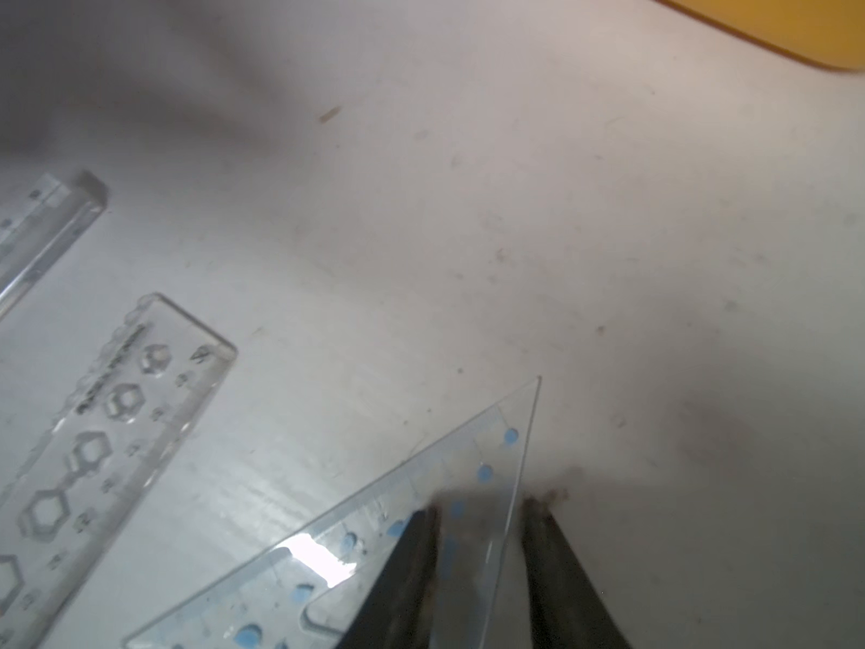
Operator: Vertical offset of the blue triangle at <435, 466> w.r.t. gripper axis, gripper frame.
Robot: 1.1 cm up
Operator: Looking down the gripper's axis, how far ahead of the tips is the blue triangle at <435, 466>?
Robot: 0.9 cm
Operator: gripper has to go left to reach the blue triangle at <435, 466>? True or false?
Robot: True
